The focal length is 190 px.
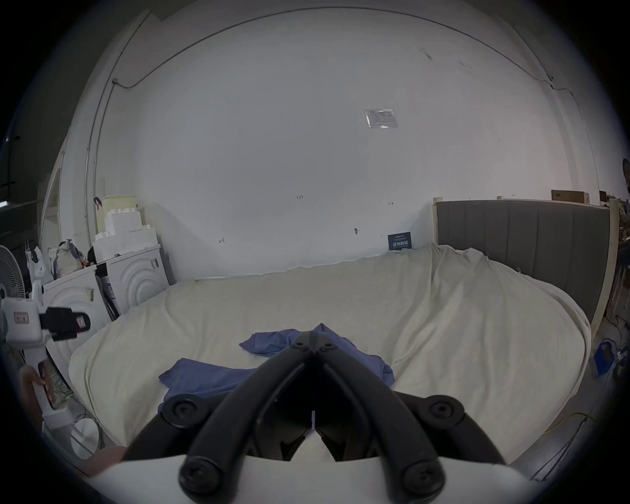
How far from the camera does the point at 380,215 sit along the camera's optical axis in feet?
3.989

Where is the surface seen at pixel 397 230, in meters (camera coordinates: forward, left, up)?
(1.230, -0.584, 0.152)

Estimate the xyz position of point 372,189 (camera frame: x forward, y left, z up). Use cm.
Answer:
(118.5, -39.3, 42.8)

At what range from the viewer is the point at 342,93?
1.039 meters

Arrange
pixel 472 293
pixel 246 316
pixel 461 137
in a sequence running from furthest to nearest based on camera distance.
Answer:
pixel 461 137 → pixel 246 316 → pixel 472 293

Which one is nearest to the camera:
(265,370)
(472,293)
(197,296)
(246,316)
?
(265,370)

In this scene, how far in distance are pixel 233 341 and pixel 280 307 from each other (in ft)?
0.753

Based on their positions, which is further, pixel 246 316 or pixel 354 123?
pixel 354 123

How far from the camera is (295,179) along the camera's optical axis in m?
1.193

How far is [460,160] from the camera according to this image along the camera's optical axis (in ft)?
3.579

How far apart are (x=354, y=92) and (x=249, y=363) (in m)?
1.666

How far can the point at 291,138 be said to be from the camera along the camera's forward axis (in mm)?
1134

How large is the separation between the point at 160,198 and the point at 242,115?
1014mm

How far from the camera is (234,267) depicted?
1.331 meters

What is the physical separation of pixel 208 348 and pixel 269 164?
1153 mm

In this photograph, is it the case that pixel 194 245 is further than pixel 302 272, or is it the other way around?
pixel 194 245

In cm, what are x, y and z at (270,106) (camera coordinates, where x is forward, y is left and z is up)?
(107.9, 33.1, 107.9)

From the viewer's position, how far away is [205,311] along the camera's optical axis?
68.9cm

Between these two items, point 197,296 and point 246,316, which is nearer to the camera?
point 246,316

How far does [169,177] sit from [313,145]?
1.259 meters

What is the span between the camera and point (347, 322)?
1.694 ft

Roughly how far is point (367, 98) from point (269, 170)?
0.920 m

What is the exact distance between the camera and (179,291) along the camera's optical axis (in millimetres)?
964
